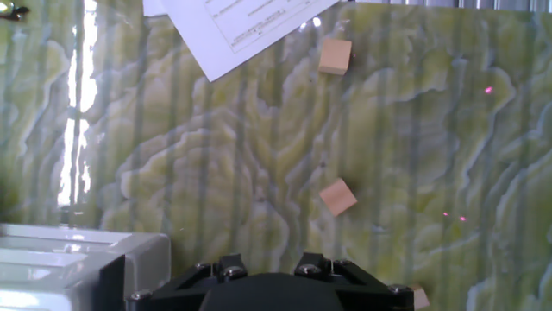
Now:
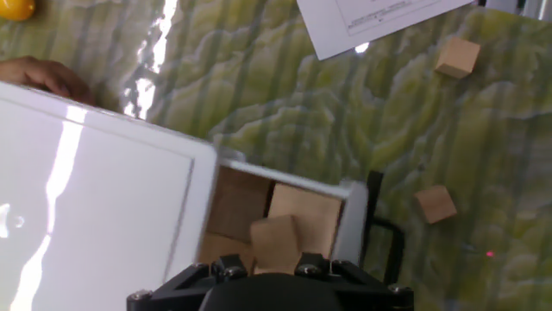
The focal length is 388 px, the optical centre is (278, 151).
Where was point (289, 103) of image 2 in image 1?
[190, 128]
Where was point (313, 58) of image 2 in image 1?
[204, 80]
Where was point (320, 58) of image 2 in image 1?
[211, 79]
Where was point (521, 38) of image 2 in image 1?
[392, 25]
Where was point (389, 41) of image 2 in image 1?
[272, 52]
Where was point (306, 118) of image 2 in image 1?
[209, 139]
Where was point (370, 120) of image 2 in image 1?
[269, 129]
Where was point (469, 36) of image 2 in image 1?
[344, 33]
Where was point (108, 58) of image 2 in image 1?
[5, 118]
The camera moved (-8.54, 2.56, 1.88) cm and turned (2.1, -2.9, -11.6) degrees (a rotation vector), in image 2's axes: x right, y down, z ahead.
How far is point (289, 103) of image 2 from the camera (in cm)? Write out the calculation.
In image 1: (190, 128)
Lens distortion: small
Corrected for the turn = (190, 128) rotated by (-2.1, 2.9, 11.6) degrees = (215, 127)
Shift in x = 215 - 289 = -74 px
Pixels from centre = 215 - 278 = -63 px
Depth = (focal length × move right - pixels from centre × move ahead) / shift = (388 × (-8.54) - (-63) × 1.88) / (-74) = (-3313.52 - (-118.44)) / (-74) = -3195.08 / (-74) = 43.2 cm
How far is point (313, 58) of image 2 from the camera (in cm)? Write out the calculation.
In image 1: (204, 80)
Lens distortion: small
Corrected for the turn = (204, 80) rotated by (-2.1, 2.9, 11.6) degrees = (239, 84)
Shift in x = 239 - 313 = -74 px
Pixels from centre = 239 - 278 = -39 px
Depth = (focal length × move right - pixels from centre × move ahead) / shift = (388 × (-8.54) - (-39) × 1.88) / (-74) = (-3313.52 - (-73.32)) / (-74) = -3240.2 / (-74) = 43.8 cm
